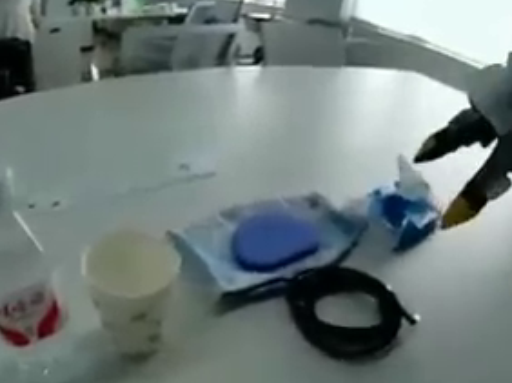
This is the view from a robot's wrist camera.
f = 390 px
the white paper cup near (131, 267) depth (from camera) - 288 millimetres
the blue disc near (269, 240) aperture needed - 94 millimetres
point-to-point distance the blue disc near (269, 240)–the white paper cup near (131, 267) - 163 millimetres
the blue disc near (269, 240) distance from viewpoint - 409 millimetres
